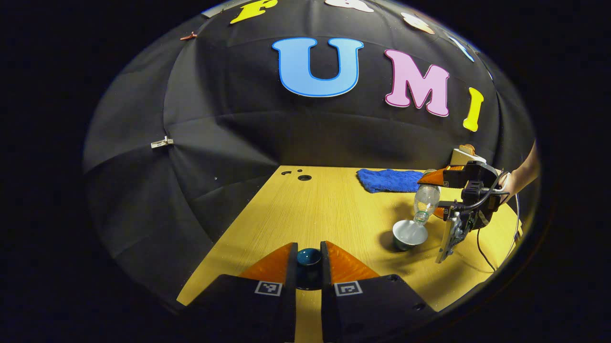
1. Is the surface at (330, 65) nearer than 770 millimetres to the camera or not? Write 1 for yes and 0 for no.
1
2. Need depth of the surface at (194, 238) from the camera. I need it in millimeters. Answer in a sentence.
The camera depth at the surface at (194, 238) is 505 millimetres.
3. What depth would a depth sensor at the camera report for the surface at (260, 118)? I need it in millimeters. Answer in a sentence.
The photo places the surface at (260, 118) at a depth of 552 millimetres.
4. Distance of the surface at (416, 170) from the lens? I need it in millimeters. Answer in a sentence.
The surface at (416, 170) is at a depth of 622 millimetres.
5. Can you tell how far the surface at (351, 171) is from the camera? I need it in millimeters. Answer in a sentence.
The surface at (351, 171) sits 663 millimetres from the camera.
